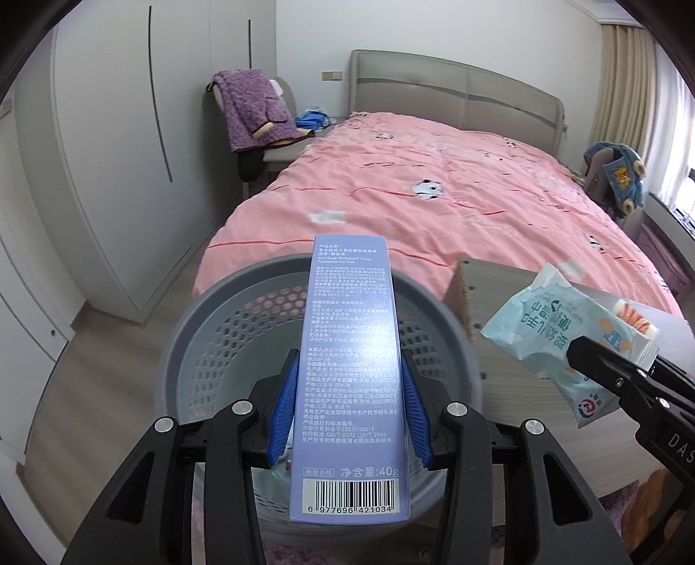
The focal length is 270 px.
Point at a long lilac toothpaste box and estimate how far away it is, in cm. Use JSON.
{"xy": [348, 442], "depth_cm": 8.7}
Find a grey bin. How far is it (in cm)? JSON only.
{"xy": [235, 336], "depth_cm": 27.5}
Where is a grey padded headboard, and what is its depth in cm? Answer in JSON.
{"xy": [464, 97], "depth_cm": 153.0}
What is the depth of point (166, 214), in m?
1.037
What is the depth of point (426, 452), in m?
0.065
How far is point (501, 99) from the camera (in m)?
1.448
